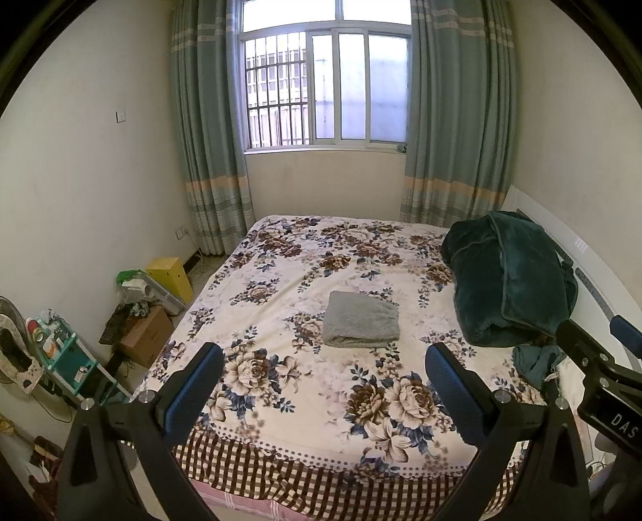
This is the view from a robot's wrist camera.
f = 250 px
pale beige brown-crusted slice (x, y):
no pale beige brown-crusted slice in view
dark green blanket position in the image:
(509, 281)
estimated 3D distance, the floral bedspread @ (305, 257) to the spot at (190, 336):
82 cm
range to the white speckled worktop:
not in the image
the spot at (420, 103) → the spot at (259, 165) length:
147 cm
